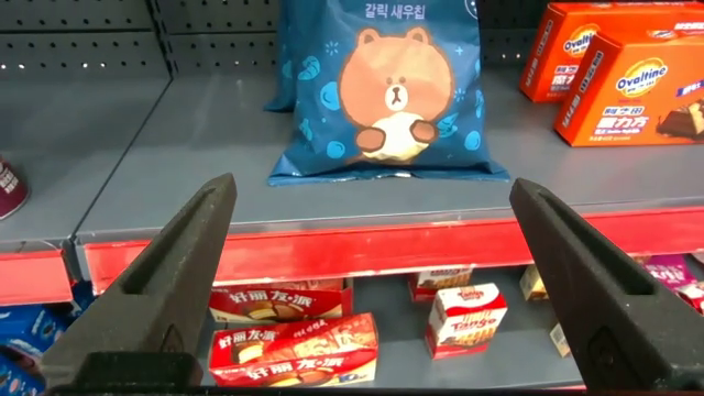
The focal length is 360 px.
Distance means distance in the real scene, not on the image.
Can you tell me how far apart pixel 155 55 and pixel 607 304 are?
0.522 metres

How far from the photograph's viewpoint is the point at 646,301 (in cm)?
7.5

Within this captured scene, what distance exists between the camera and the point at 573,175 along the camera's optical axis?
12.89 inches

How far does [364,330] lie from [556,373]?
35.4cm

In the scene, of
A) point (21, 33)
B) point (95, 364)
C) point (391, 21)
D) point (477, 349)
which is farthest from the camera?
point (477, 349)

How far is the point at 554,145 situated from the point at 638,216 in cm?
10.1

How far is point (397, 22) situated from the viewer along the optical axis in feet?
0.848

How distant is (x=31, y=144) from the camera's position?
1.162 ft

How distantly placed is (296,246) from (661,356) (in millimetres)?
236

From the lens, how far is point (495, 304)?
547 mm

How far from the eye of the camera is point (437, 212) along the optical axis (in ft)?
0.959

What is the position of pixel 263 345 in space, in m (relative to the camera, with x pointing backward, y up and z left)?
(-0.513, -0.214, 0.122)

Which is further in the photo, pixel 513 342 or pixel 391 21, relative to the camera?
pixel 513 342

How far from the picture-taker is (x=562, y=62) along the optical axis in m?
0.401

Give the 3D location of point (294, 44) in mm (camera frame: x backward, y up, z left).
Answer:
(-310, 131, 47)

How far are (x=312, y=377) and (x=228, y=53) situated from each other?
1.567ft

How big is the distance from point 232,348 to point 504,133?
17.88 inches

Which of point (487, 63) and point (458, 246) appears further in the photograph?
point (487, 63)

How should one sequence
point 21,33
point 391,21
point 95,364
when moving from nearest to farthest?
point 95,364
point 391,21
point 21,33

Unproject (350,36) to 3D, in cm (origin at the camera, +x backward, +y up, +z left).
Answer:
(-25.6, 11.4, -0.1)

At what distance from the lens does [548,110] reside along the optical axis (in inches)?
16.53

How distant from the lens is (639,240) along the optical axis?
30.7 centimetres
